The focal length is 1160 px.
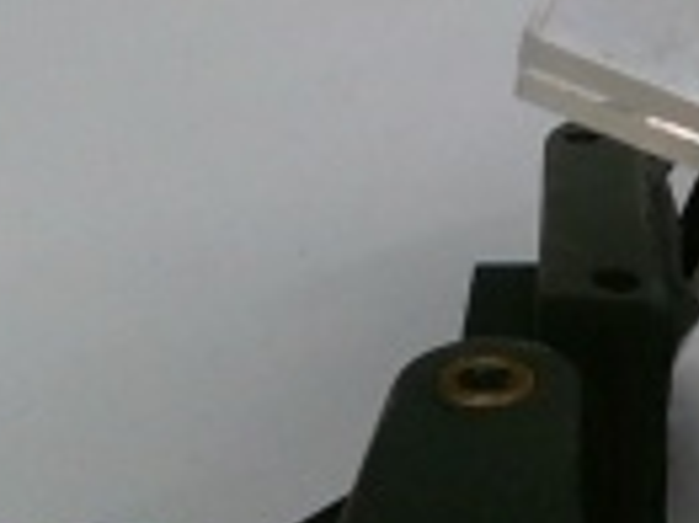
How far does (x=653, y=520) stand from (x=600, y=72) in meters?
0.036

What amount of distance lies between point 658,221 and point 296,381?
0.172 feet

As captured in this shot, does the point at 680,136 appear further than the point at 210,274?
No

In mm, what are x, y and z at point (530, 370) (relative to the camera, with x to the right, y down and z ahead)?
(12, 7, 74)

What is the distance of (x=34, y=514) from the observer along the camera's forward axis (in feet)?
0.415

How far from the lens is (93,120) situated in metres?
0.152

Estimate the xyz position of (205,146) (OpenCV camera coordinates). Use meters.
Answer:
(-0.016, -0.014, 0.147)

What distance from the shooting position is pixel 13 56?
0.521 feet

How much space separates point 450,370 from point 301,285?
0.061 meters

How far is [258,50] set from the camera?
0.503ft

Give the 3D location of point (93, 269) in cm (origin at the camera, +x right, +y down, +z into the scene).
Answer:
(-2.8, 0.1, 14.0)

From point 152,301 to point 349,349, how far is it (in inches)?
0.92

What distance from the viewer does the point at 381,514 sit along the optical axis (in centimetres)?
6.4

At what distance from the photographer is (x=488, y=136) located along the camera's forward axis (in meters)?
0.140

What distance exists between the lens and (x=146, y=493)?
12.5 centimetres

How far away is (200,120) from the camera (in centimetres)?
14.9

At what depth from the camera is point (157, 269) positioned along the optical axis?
0.139 metres
